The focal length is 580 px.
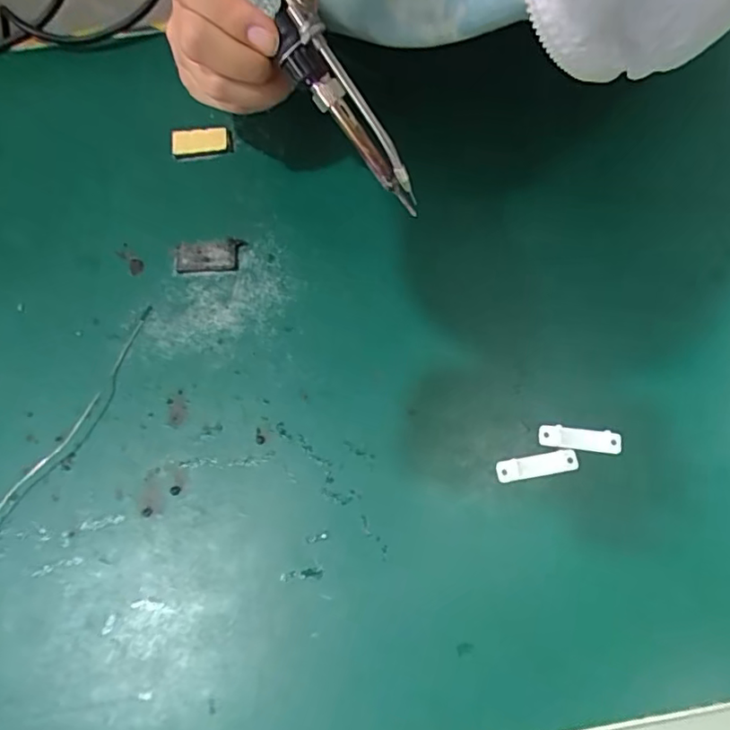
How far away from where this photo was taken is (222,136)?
32.1 cm

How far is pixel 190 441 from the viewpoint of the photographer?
0.27m

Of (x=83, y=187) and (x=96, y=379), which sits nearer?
(x=96, y=379)

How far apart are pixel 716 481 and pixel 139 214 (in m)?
0.32

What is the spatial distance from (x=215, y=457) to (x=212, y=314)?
7.3cm

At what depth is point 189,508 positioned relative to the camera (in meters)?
0.26

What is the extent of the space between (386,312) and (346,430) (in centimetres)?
6.2

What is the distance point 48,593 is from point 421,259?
23.1 cm

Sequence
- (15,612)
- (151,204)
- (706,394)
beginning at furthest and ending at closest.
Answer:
(151,204) → (706,394) → (15,612)

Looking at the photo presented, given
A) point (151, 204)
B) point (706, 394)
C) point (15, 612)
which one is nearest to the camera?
point (15, 612)

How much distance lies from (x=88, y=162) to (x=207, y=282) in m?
0.10

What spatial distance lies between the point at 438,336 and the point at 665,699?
7.08 inches

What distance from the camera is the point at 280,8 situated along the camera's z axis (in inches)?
8.92

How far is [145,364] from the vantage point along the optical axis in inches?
11.18

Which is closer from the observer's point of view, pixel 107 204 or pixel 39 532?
pixel 39 532

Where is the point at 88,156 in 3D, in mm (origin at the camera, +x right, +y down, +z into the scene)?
(-155, -117, 322)

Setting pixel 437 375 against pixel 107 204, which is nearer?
pixel 437 375

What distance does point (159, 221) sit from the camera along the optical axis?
308 millimetres

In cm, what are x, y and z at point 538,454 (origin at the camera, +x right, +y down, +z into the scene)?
(7.9, 4.1, 26.2)

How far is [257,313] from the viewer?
11.49 inches

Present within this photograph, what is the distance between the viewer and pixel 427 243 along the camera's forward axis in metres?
0.30

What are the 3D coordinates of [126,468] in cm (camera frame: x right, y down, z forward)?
(-11.1, 4.8, 26.9)

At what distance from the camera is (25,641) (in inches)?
9.71
